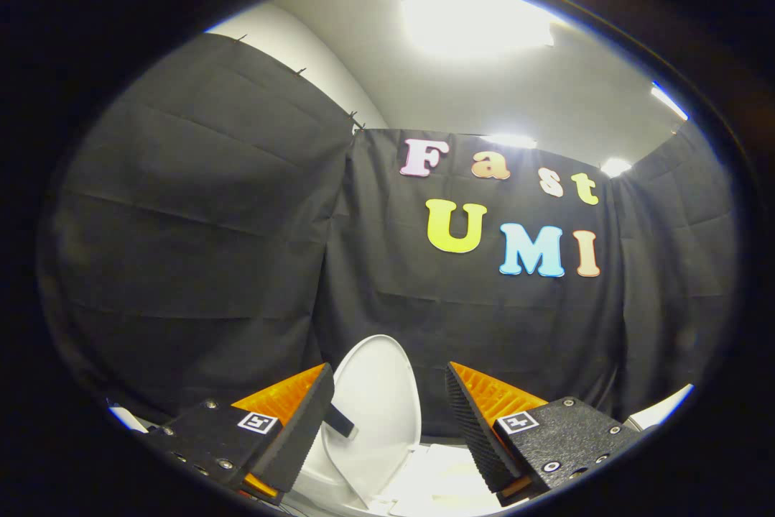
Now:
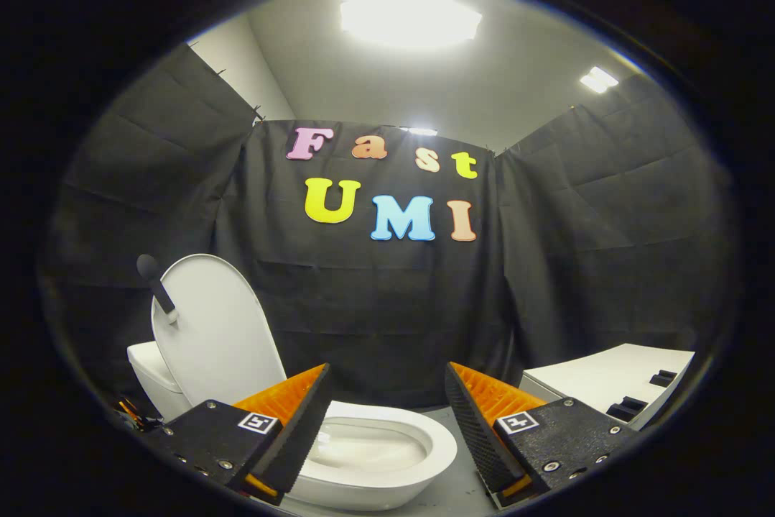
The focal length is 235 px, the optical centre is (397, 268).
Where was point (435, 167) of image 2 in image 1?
[559, 190]
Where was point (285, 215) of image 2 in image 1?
[405, 241]
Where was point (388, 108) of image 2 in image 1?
[486, 119]
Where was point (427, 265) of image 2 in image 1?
[553, 304]
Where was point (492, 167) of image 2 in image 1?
[611, 192]
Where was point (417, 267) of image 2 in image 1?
[544, 306]
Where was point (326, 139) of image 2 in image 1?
[442, 154]
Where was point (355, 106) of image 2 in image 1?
[451, 117]
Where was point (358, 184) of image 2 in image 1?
[483, 209]
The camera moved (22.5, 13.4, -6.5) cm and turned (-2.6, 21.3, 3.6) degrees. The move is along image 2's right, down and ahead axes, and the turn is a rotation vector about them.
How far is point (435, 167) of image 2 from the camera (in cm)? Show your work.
Match in image 1: (559, 190)
Lens distortion: too large to triangulate
Depth by eye: about 145.7 cm
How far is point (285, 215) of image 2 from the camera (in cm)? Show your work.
Match in image 1: (405, 241)
Lens distortion: too large to triangulate
Depth by eye: about 116.9 cm
